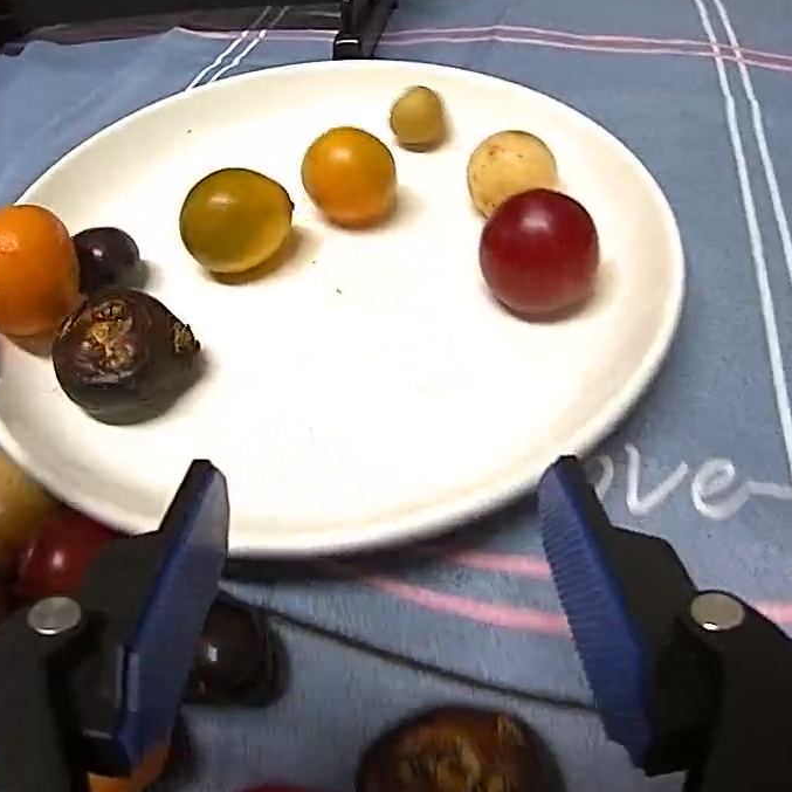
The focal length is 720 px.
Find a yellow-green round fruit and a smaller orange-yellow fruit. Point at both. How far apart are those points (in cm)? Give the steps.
Yellow-green round fruit: pixel (236, 220), depth ≈ 25.2 cm
Smaller orange-yellow fruit: pixel (350, 176), depth ≈ 27.2 cm
Gap across the image ≈ 4.4 cm
Depth gap = 27.2 − 25.2 = 2.0 cm
Straight-line distance = √(gap across the image² + depth gap²) = √(4.4² + 2.0²) = 4.8 cm
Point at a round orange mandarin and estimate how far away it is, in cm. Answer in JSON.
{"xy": [26, 269], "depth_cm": 21.3}
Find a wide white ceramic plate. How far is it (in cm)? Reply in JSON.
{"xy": [400, 466], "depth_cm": 20.4}
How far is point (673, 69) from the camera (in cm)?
36.0
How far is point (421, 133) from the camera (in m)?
0.313
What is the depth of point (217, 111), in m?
0.334
